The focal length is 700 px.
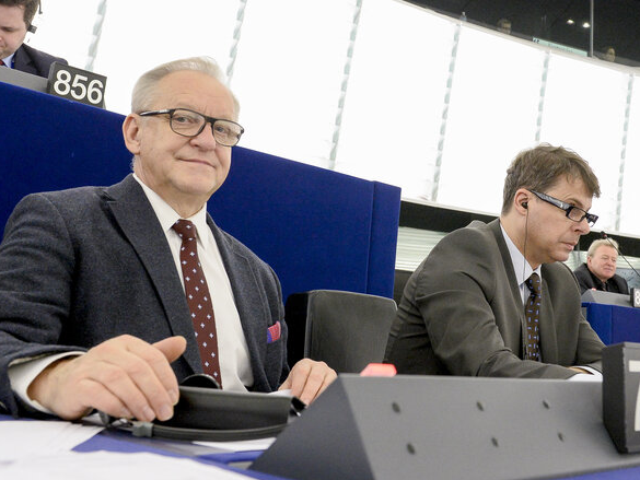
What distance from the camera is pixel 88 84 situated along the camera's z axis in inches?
79.8

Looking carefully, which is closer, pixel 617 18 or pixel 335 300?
pixel 335 300

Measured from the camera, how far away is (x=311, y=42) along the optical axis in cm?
681

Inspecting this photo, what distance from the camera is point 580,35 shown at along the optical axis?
8.71m

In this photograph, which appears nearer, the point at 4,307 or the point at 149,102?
the point at 4,307

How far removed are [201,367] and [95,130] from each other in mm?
827

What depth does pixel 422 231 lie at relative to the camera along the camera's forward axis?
24.8 ft

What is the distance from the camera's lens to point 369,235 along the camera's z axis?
96.6 inches

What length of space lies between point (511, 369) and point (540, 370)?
0.07m

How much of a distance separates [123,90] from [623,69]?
20.7 feet

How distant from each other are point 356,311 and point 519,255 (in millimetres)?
526

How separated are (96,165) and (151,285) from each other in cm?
67

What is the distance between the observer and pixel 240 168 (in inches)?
82.1

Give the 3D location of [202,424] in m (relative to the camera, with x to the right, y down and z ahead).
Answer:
(-0.12, 0.19, 0.71)

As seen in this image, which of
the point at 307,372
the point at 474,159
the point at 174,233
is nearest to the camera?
the point at 307,372

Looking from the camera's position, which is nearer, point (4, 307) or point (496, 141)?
point (4, 307)

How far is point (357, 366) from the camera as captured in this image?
1.88 m

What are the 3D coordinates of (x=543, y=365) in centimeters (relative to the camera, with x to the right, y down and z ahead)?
(50, 28, 157)

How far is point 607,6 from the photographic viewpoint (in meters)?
8.96

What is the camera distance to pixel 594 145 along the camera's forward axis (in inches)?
337

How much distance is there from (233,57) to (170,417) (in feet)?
19.4

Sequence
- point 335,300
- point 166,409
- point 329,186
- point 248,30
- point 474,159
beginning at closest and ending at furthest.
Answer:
point 166,409 → point 335,300 → point 329,186 → point 248,30 → point 474,159

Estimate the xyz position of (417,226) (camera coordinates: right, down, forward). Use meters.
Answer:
(1.05, -0.14, 7.54)
